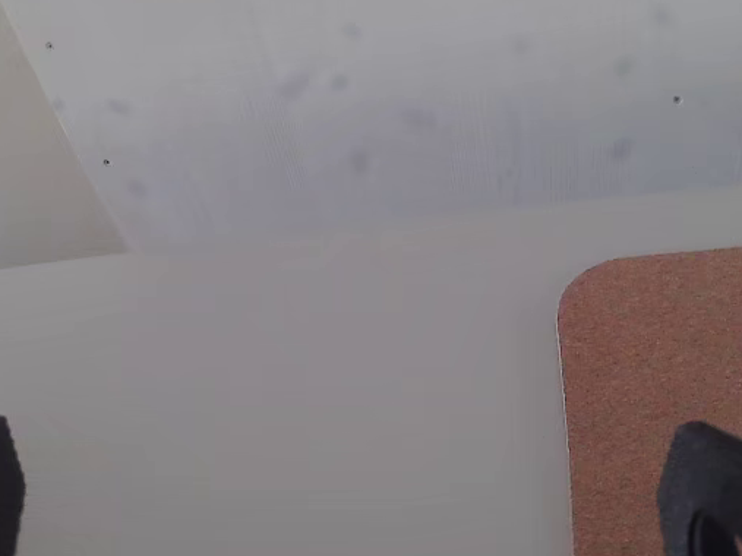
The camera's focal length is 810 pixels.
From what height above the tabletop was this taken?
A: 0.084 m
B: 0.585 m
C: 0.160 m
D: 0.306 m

D

